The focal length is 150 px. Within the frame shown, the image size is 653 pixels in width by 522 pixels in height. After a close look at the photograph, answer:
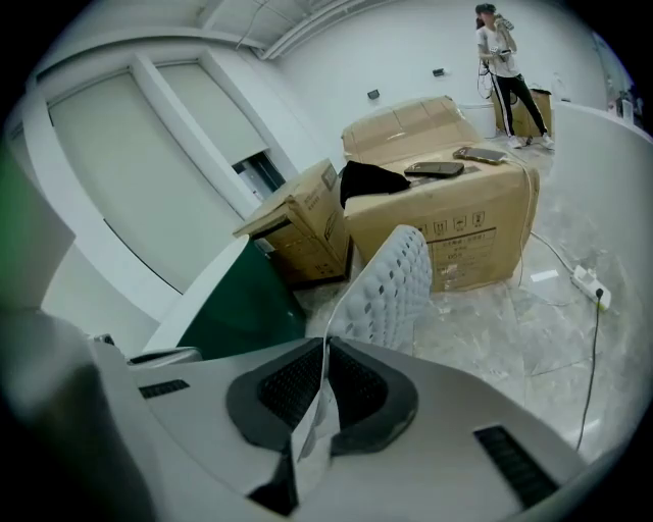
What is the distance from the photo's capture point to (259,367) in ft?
0.208

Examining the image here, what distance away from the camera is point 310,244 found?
69.5 centimetres

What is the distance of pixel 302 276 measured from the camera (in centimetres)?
92.0

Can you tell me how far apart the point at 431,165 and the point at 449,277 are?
1.262ft

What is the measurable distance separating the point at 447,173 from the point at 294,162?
179.0 cm

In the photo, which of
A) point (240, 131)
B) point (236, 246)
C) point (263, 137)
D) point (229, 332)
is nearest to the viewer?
point (229, 332)

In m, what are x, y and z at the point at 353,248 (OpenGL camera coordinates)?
(0.175, 0.094, -1.030)

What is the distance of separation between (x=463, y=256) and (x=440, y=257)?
79 mm

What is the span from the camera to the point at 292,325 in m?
0.680

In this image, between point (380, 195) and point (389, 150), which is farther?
point (389, 150)

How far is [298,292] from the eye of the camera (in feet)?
3.353

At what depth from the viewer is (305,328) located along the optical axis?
0.777 meters

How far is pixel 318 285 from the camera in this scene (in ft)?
3.152

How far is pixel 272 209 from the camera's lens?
0.632 meters

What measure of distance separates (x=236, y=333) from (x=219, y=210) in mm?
1038

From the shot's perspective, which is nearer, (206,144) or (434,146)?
(434,146)

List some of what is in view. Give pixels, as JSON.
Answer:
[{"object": "distant standing person", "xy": [499, 60]}]

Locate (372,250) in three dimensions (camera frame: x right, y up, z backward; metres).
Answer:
(0.139, 0.037, -0.464)
